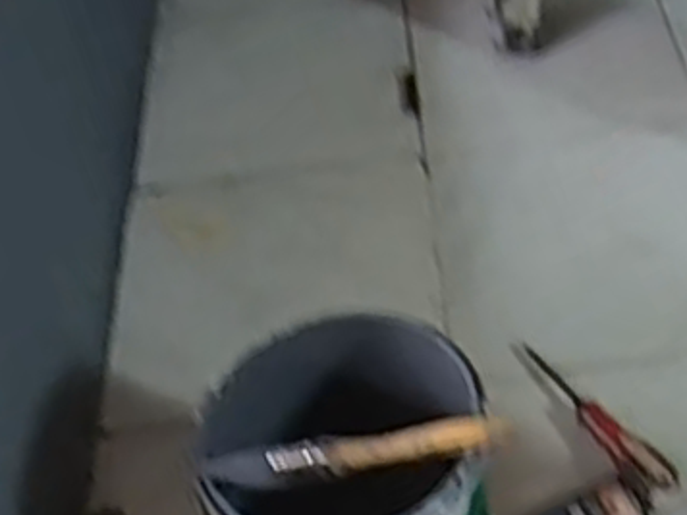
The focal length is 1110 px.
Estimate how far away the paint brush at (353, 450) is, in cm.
66.0
